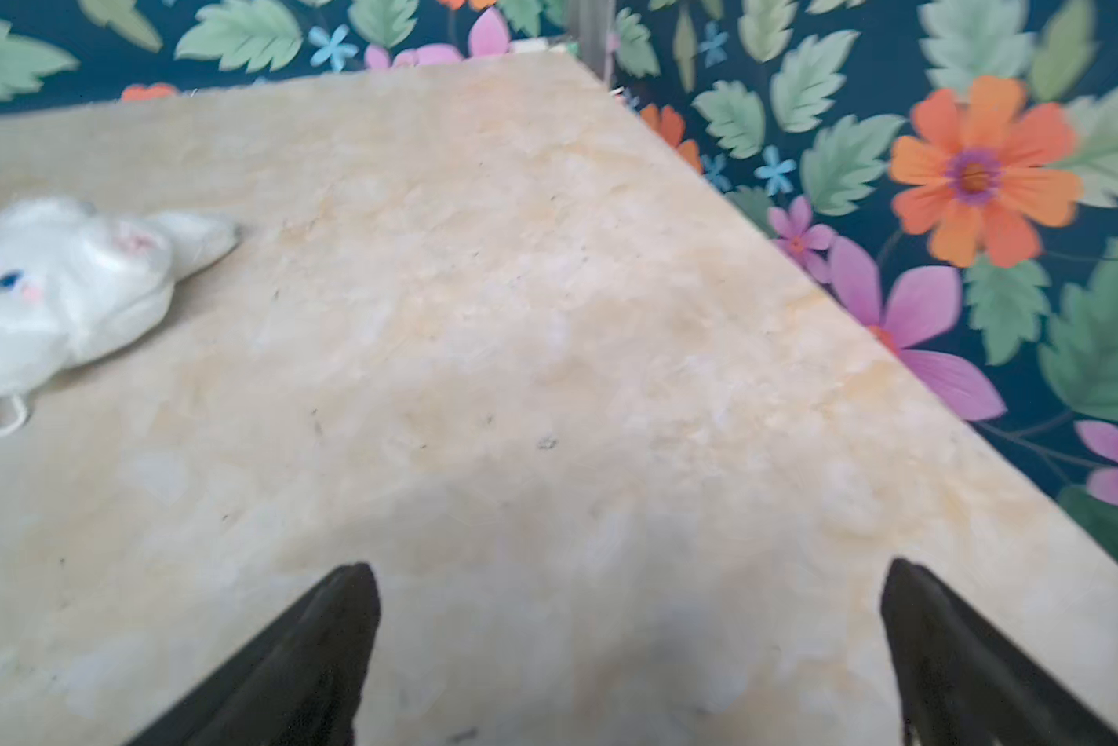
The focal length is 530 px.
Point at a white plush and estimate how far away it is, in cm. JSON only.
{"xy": [46, 290], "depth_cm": 19.0}
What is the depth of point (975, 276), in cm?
27.4
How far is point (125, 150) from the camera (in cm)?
33.1
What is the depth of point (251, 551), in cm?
17.4
